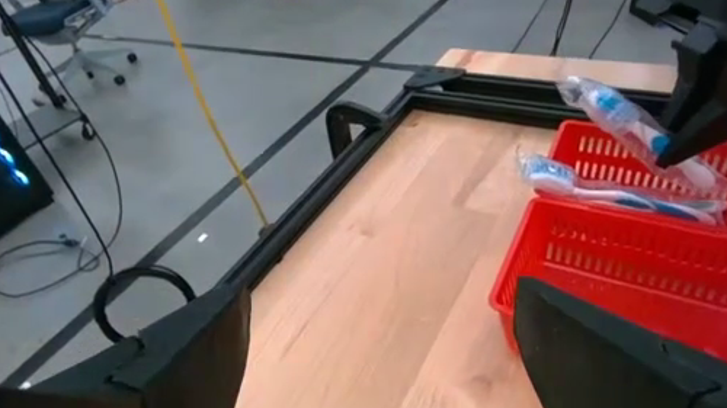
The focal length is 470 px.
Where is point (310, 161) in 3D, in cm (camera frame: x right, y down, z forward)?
(-23.6, -18.5, 206.6)

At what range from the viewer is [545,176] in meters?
0.34

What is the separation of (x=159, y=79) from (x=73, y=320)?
200.6 cm

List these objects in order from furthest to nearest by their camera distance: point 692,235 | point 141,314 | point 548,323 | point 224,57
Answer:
point 224,57, point 141,314, point 692,235, point 548,323

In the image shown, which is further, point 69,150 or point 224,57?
point 224,57

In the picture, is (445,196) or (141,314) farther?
(141,314)

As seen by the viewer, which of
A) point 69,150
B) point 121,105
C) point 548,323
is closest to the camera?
point 548,323

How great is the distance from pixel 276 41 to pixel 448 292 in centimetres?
318.9

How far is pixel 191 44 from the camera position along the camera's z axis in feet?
11.47

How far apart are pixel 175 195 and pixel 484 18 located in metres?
2.20

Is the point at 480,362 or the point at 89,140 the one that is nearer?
the point at 480,362

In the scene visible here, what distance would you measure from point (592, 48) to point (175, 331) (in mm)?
2844

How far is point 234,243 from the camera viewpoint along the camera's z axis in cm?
172.2

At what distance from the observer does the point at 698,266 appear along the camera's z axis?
12.93 inches

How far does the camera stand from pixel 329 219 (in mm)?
459

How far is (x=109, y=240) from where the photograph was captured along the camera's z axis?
1834 mm

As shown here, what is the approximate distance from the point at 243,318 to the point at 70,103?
126.30 inches

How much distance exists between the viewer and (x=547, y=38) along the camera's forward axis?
2692 millimetres

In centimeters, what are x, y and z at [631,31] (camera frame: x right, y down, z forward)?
(143.2, -92.6, 259.7)

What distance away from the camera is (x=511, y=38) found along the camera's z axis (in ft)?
9.03

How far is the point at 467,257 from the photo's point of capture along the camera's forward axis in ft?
1.31

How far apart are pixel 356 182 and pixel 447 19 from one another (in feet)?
9.56

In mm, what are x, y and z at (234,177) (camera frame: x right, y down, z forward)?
(-570, -116, 2054)
